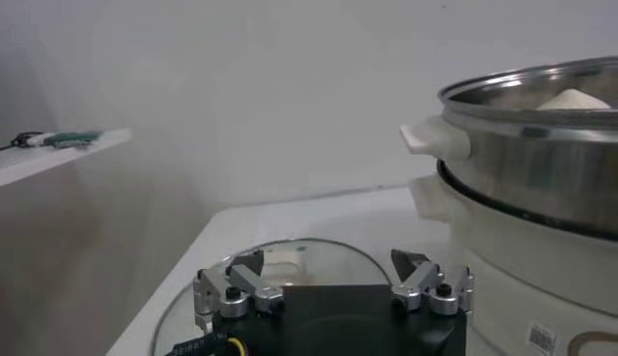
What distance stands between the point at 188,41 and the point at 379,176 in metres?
0.452

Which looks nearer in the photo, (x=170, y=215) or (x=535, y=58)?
(x=535, y=58)

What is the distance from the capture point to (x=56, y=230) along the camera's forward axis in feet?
2.454

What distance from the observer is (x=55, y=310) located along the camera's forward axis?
2.738ft

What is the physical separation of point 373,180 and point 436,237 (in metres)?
0.218

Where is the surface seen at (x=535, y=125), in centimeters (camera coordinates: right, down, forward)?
(13.4, -3.3, 18.8)

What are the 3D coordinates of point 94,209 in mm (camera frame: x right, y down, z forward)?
(-501, 65, 722)

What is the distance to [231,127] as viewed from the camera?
25.15 inches

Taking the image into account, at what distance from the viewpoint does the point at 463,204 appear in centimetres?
26.1

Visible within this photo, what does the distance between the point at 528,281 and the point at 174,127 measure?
0.632 meters

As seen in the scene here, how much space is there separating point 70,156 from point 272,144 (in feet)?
1.094

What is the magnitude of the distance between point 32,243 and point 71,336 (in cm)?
29.5

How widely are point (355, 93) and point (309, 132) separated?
4.56 inches

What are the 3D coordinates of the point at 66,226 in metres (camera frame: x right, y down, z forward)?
(-0.582, 0.108, 0.743)

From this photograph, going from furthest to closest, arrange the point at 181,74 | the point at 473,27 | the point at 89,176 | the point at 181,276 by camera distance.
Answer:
1. the point at 89,176
2. the point at 181,74
3. the point at 473,27
4. the point at 181,276

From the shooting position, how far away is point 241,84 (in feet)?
1.997

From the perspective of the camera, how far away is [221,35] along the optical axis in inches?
22.84

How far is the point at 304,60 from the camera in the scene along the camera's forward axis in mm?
586

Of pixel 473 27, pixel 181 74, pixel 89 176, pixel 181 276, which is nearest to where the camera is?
pixel 181 276

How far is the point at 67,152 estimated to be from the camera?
42.2 cm

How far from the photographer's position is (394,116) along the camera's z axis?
612 mm

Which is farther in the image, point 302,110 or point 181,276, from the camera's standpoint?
point 302,110

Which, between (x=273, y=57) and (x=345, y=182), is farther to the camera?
(x=345, y=182)
